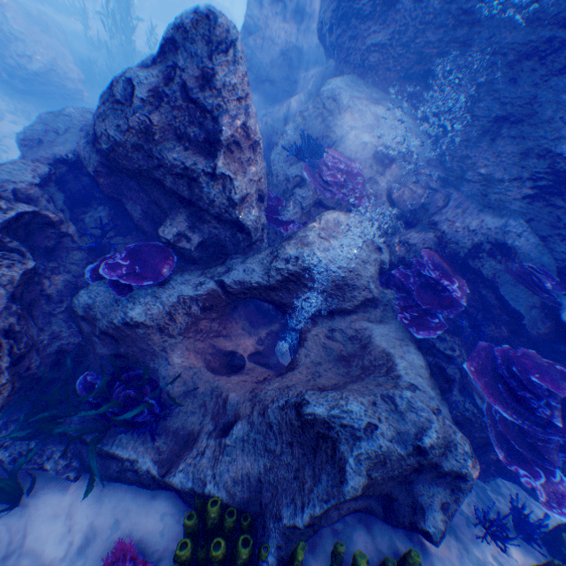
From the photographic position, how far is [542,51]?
4.54m

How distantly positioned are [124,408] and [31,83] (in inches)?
665

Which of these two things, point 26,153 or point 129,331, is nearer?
point 129,331

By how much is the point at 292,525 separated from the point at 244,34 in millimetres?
13452

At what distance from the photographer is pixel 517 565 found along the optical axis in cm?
394

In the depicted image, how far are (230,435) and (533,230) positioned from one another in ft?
20.2

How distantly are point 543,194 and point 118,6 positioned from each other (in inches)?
905

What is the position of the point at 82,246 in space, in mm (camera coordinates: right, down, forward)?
(-3592, -658, 5074)

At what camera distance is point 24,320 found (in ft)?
12.5

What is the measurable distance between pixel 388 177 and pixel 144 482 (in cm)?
698

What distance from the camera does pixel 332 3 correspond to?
6922 mm

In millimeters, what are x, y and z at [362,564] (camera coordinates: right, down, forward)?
(853, 3035, 3049)

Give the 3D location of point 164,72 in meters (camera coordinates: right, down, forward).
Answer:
(-1.60, -2.84, 3.83)

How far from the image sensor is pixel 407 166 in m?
6.40

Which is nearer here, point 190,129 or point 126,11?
point 190,129

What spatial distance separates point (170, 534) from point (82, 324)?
3180 millimetres

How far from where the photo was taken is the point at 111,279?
4523mm

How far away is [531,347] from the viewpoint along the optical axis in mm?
5184

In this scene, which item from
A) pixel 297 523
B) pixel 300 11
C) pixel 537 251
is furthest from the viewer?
pixel 300 11

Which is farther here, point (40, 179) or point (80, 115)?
point (80, 115)

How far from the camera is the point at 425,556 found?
3611 millimetres

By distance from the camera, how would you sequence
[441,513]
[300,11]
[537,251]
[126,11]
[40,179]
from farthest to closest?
[126,11] → [300,11] → [537,251] → [40,179] → [441,513]

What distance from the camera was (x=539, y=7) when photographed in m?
4.36
